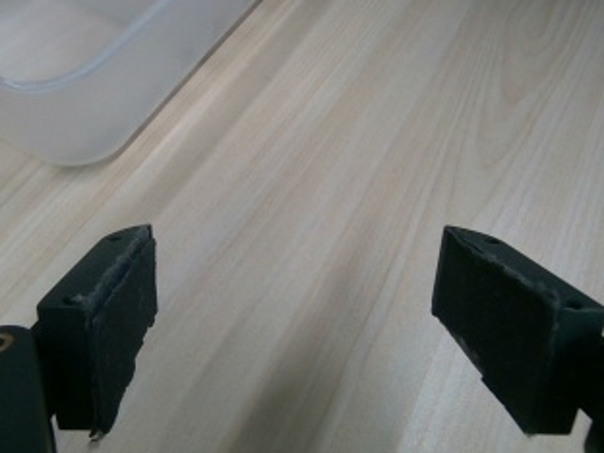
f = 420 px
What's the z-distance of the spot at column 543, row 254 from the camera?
Approximately 16.8cm.
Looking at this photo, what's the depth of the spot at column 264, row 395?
It's about 13.1cm away.
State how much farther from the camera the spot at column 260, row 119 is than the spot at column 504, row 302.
The gap is 10.2cm.
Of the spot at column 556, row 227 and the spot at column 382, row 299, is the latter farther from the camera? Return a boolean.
false
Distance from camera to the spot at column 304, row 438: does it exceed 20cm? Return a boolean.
false
